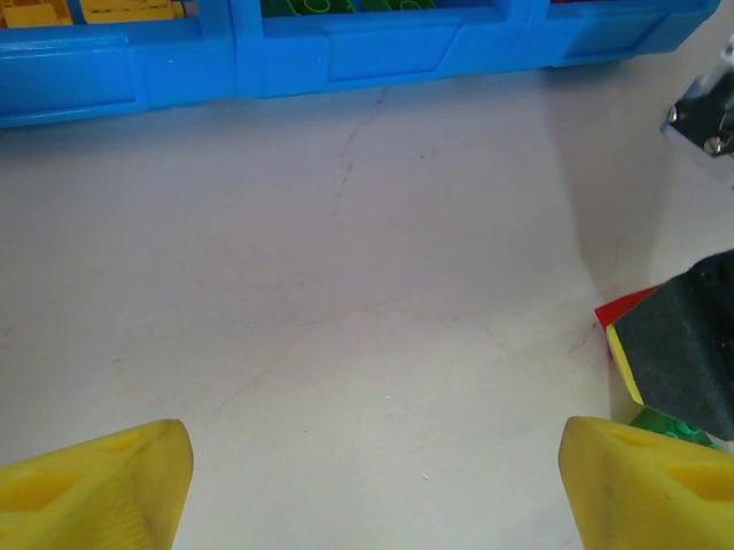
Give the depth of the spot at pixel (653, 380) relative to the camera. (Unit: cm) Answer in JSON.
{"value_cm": 18.1}
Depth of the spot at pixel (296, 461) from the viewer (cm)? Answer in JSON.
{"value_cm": 18.2}
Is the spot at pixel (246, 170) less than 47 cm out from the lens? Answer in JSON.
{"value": true}
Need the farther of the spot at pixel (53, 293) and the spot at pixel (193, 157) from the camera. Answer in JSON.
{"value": "spot at pixel (193, 157)"}
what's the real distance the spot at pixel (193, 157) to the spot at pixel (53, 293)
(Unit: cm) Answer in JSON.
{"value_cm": 8.8}
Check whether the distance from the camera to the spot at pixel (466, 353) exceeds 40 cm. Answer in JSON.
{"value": false}
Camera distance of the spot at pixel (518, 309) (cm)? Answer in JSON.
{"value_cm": 23.2}
